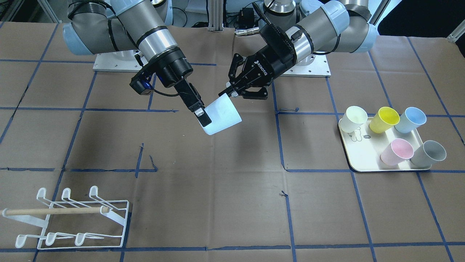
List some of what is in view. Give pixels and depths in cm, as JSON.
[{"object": "white wire cup rack", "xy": [97, 222], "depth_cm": 75.2}]
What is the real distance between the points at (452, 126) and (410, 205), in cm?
41.3
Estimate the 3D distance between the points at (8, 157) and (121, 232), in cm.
48.0
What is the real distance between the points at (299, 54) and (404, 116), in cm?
61.3
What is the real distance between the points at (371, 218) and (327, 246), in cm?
17.8
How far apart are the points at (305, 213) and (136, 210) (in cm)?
52.5
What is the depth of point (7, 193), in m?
0.779
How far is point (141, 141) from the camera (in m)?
0.899
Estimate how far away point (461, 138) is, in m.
0.961
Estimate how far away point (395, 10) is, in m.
2.211
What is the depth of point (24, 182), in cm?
80.1
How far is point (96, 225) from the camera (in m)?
0.748
